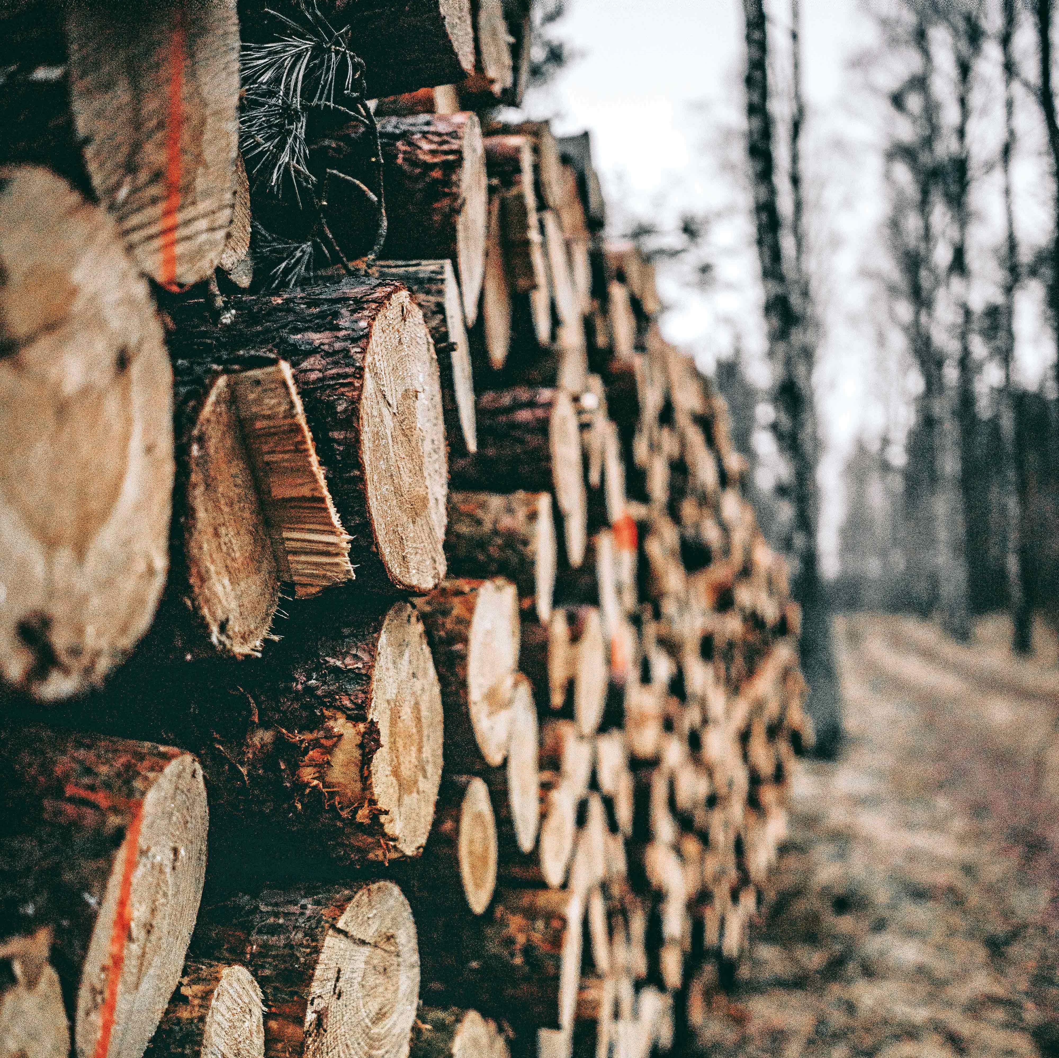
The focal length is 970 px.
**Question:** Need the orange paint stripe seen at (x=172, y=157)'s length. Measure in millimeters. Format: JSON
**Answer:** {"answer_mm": 222}

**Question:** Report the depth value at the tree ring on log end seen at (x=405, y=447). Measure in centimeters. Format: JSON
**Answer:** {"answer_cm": 99.6}

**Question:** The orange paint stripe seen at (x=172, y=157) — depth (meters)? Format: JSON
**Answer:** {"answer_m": 0.769}

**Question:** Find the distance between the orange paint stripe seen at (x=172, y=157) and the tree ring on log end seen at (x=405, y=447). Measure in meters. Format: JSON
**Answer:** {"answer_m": 0.347}

